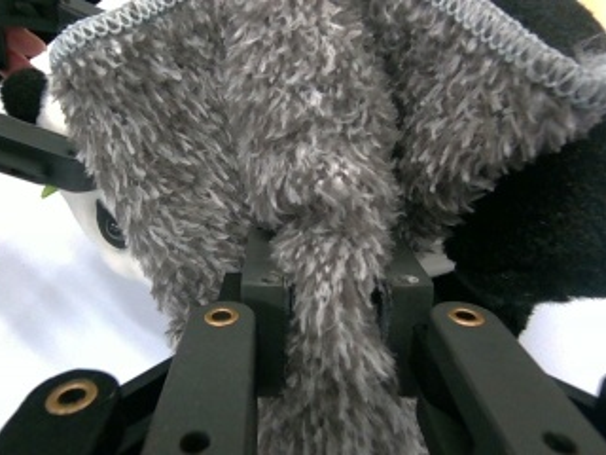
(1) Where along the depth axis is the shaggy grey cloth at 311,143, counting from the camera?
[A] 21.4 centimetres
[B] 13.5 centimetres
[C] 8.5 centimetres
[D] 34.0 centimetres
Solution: [C] 8.5 centimetres
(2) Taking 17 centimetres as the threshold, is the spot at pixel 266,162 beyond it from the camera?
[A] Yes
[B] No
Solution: [B] No
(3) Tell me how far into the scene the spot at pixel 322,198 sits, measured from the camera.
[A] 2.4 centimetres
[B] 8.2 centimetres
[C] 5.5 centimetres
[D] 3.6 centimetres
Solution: [B] 8.2 centimetres
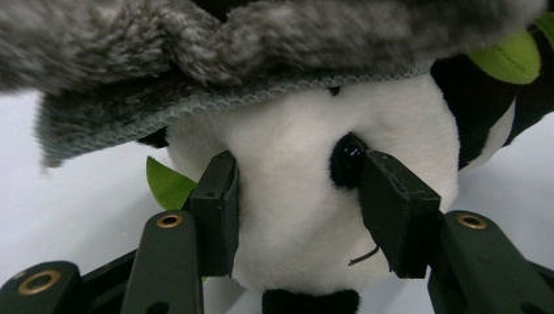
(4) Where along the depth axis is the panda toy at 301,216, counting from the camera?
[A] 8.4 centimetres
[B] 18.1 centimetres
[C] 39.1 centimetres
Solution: [A] 8.4 centimetres
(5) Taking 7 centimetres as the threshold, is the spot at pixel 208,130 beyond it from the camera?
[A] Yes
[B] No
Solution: [A] Yes
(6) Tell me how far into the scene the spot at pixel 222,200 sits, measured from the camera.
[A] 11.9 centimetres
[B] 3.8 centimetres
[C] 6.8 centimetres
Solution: [C] 6.8 centimetres
